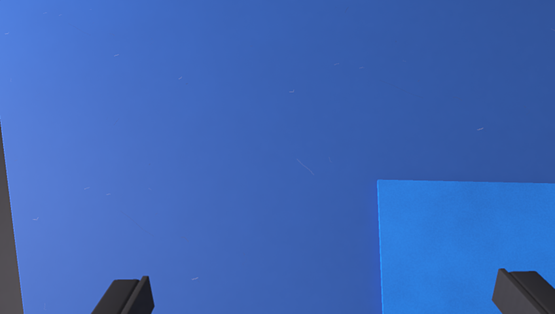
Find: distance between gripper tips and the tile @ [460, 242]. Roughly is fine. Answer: 4 inches
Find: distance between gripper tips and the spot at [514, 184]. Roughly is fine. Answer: 6 inches
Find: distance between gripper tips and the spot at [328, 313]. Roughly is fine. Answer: 3 inches
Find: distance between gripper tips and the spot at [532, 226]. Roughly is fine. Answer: 5 inches
